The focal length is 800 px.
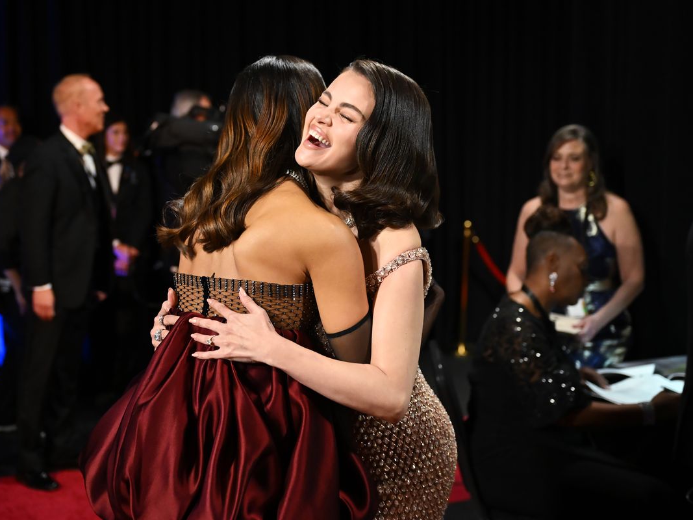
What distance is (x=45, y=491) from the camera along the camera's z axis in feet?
11.2

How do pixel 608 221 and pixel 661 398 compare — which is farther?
pixel 608 221

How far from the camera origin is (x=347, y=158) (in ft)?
5.09

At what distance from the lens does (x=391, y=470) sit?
1.63 metres

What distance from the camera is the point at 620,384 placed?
9.26ft

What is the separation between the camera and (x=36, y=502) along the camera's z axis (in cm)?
330

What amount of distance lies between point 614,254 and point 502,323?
1627mm

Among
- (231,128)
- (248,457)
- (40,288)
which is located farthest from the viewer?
(40,288)

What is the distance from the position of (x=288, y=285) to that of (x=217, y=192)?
26 centimetres

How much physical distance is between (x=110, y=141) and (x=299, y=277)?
355 centimetres

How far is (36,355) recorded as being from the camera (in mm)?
3533

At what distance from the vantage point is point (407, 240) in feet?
5.08

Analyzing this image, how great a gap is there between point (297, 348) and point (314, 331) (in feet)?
0.50

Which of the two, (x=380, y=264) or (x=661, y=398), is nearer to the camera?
(x=380, y=264)

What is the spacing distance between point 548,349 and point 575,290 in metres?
0.30

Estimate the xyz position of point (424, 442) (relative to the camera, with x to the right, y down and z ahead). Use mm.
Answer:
(163, 381, 1682)

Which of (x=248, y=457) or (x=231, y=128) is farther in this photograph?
(x=231, y=128)

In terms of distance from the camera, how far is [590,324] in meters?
3.90

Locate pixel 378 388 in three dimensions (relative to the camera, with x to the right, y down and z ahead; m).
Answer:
(0.06, 0.23, 1.41)

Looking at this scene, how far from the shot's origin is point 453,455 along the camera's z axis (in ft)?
5.79

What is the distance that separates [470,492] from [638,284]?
1825 millimetres

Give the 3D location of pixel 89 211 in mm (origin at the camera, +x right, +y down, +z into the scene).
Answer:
(-1180, -223, 3666)

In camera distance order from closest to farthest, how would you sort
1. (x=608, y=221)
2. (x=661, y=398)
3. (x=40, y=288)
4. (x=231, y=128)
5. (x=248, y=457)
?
(x=248, y=457) → (x=231, y=128) → (x=661, y=398) → (x=40, y=288) → (x=608, y=221)
